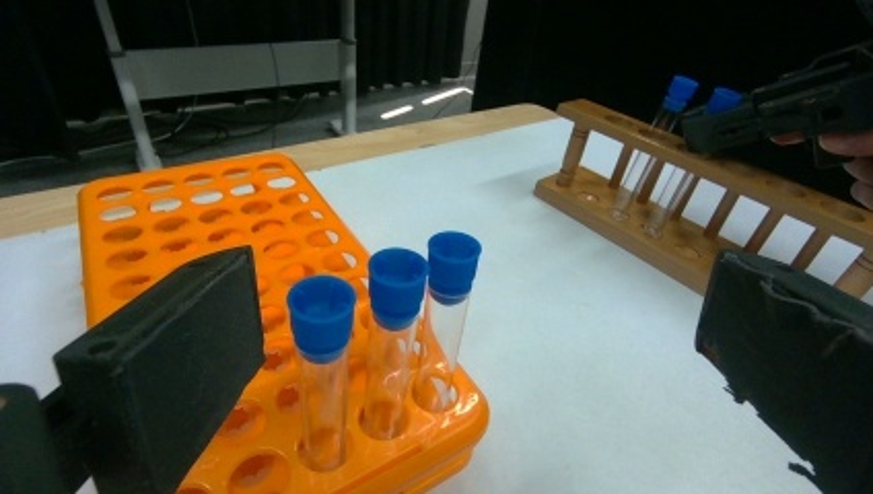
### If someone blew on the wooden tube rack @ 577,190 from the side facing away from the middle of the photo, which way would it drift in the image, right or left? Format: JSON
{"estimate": "left"}

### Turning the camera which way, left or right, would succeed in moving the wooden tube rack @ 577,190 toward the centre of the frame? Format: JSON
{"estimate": "right"}

